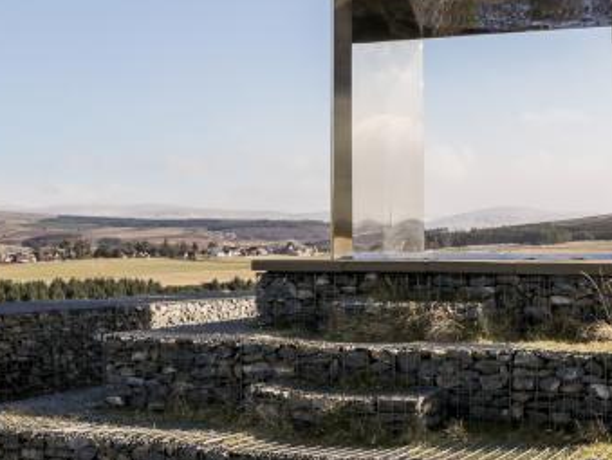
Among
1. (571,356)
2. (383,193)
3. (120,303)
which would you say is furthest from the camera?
(120,303)

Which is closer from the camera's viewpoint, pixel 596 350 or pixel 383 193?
pixel 596 350

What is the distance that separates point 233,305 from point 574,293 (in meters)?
9.76

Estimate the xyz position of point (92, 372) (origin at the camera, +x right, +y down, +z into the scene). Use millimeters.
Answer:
(-3144, 2096, 15006)

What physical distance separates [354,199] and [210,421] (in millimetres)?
4115

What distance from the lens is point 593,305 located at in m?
10.4

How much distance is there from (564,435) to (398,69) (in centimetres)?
625

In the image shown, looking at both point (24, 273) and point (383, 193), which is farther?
point (24, 273)

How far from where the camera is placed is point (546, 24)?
1354 centimetres

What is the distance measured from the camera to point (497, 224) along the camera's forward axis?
1574 centimetres

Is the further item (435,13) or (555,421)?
(435,13)

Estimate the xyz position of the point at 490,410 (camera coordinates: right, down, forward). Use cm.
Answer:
(168, 164, 936)

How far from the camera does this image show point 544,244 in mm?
15201

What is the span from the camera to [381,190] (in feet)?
44.5

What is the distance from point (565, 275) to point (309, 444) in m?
3.44

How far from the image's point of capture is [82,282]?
1072 inches

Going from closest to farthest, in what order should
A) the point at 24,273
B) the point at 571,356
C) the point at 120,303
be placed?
the point at 571,356
the point at 120,303
the point at 24,273

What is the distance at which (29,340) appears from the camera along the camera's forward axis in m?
14.1

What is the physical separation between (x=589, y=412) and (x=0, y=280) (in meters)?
23.0

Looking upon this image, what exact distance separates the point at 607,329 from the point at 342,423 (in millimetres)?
2948

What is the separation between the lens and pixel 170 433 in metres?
9.36

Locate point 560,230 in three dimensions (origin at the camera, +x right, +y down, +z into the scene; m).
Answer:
(3.71, -0.01, 14.82)

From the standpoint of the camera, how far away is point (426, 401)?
9131mm
